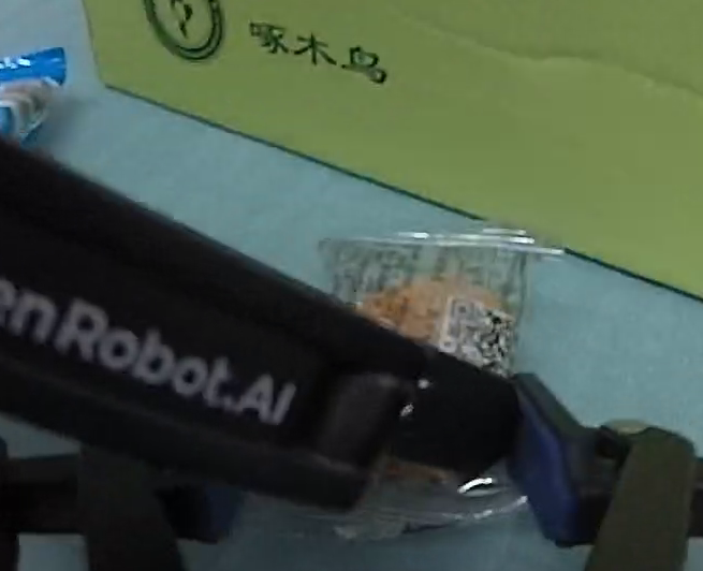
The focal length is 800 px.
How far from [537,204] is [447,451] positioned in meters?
0.106

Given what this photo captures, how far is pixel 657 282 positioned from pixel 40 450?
0.156 meters

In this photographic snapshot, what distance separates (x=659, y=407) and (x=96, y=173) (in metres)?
0.179

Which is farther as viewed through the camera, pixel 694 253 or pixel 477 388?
pixel 694 253

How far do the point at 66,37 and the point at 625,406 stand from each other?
0.271 m

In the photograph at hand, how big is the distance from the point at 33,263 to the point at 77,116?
235 millimetres

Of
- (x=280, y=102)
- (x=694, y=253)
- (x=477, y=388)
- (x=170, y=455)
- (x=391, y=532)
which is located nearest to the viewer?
(x=170, y=455)

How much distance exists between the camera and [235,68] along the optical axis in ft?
0.773

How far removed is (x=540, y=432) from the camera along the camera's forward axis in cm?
11.1

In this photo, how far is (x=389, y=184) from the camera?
9.05 inches

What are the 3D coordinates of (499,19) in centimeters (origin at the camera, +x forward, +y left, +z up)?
(17.5, -3.4, 6.1)

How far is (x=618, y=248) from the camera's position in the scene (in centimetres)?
19.6

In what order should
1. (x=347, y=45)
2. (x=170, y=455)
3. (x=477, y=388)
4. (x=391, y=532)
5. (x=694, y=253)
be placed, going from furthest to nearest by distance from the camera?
1. (x=347, y=45)
2. (x=694, y=253)
3. (x=391, y=532)
4. (x=477, y=388)
5. (x=170, y=455)

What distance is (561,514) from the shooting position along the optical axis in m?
0.098

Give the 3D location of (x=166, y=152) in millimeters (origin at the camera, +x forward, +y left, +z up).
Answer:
(251, 60, 42)

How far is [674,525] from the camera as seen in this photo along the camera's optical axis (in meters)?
0.075

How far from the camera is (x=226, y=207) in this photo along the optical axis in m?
0.229

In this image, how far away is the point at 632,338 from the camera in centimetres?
18.6

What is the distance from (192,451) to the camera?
0.223 ft

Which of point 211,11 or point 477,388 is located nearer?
point 477,388

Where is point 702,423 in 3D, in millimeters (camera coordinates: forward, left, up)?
(167, -78, -33)

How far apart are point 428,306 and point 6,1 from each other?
311 millimetres

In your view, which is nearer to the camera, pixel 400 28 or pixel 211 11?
pixel 400 28
